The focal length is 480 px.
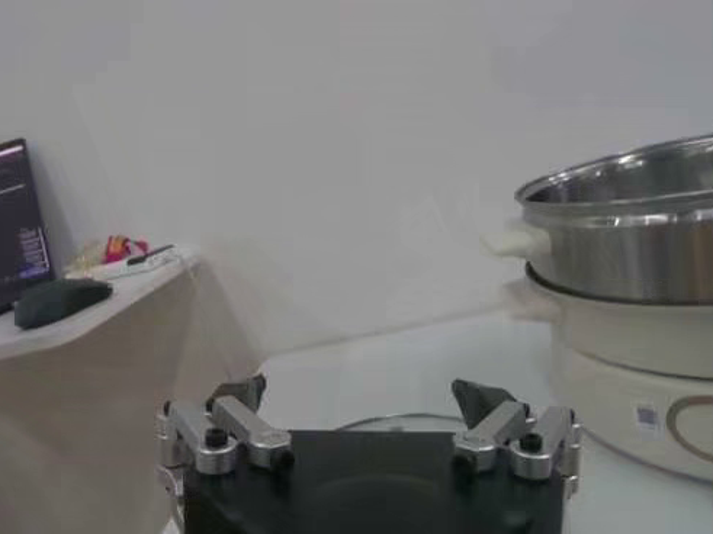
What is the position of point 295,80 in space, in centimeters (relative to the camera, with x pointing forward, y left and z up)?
(71.4, 9.2, 27.9)

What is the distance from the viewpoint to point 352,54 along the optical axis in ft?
2.292

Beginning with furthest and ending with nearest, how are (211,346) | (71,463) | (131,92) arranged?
(71,463) → (211,346) → (131,92)

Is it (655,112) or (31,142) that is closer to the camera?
(655,112)

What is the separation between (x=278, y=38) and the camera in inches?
27.63

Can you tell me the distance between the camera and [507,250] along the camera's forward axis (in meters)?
0.406

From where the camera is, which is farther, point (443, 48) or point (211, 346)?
point (211, 346)

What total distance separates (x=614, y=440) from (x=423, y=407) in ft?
0.676

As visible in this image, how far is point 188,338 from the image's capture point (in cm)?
82.8

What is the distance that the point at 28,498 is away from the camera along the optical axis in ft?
3.069

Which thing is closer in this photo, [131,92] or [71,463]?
[131,92]

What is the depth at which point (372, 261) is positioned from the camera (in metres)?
0.769

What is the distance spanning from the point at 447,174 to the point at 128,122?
0.511 m

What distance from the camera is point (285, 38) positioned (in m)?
0.701

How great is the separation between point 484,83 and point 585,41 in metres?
0.145

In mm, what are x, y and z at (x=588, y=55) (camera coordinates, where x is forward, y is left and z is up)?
(673, -324, 295)

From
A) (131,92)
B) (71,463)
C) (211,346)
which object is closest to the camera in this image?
(131,92)

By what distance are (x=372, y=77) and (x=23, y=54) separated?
55.6cm

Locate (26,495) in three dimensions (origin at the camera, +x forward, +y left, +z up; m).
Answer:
(0.935, 0.668, -0.462)

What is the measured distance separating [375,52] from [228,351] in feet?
1.772

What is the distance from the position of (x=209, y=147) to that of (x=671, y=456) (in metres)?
0.692

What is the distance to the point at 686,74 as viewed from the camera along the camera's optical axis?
65.4 centimetres

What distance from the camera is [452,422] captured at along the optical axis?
1.670 feet
